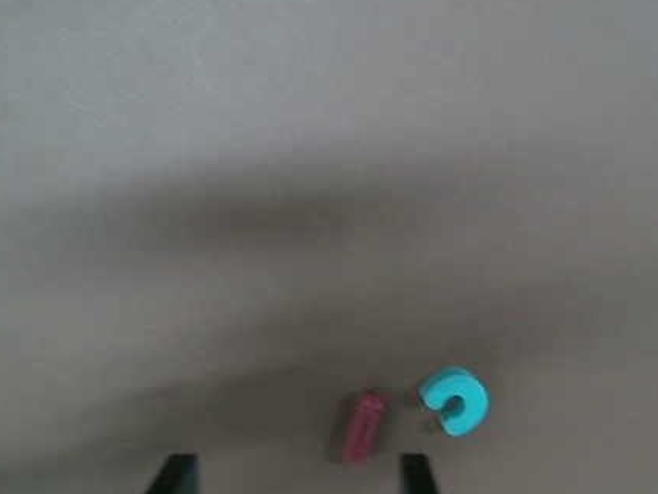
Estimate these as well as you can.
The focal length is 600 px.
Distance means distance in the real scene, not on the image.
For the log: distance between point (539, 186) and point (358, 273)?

About 7.5 cm.

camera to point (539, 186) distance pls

About 22.2 cm.

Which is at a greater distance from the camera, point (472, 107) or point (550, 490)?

Point (550, 490).

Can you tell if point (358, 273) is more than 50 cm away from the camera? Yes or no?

No.

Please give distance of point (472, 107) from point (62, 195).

About 14.4 cm.

